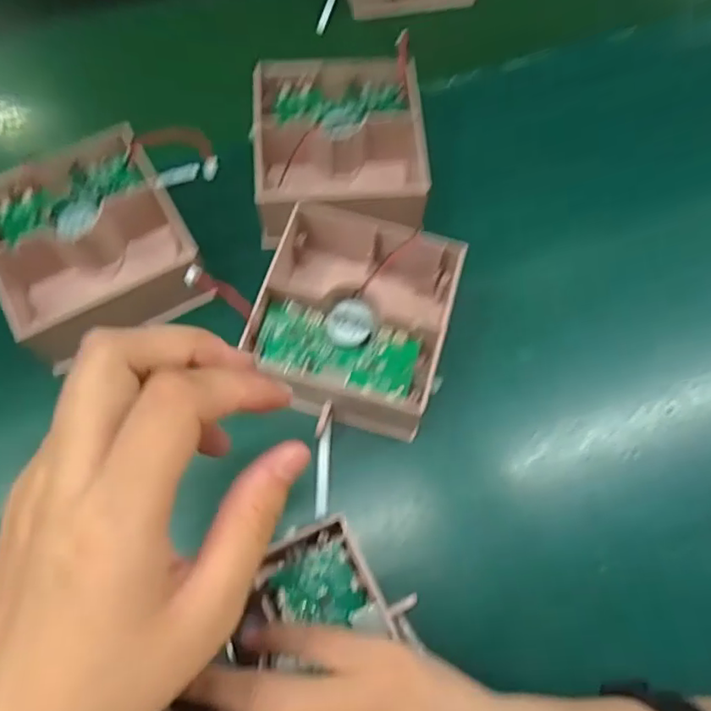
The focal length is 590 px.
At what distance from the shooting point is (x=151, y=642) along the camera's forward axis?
152 mm

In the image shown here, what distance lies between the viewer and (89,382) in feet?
0.523

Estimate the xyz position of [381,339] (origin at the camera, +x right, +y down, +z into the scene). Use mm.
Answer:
(14, -8, 318)

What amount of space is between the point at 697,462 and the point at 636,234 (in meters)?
0.232

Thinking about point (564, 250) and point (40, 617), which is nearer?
point (40, 617)

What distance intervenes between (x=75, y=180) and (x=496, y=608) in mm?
565

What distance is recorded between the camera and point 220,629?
163 mm

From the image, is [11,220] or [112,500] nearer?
[112,500]

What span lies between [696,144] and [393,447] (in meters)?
0.431

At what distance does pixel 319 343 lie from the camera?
317 millimetres

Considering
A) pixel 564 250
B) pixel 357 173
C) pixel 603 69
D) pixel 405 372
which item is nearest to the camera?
pixel 405 372

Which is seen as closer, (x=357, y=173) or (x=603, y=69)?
(x=357, y=173)

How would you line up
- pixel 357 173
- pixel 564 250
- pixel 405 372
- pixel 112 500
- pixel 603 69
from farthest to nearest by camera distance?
pixel 564 250
pixel 603 69
pixel 357 173
pixel 405 372
pixel 112 500

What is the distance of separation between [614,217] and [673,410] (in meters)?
0.205

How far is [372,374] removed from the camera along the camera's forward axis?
31.0cm

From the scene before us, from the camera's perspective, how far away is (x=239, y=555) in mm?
168

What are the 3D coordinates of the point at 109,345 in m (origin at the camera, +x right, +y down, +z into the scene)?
(-0.068, -0.003, 0.163)

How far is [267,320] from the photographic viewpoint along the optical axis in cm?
32.0

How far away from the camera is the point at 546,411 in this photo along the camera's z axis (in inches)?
25.86

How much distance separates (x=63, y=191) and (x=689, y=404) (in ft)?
1.853

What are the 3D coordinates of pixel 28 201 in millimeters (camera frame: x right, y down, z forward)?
(-189, -89, 339)

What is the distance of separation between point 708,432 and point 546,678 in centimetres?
29.7

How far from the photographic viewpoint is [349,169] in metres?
0.380
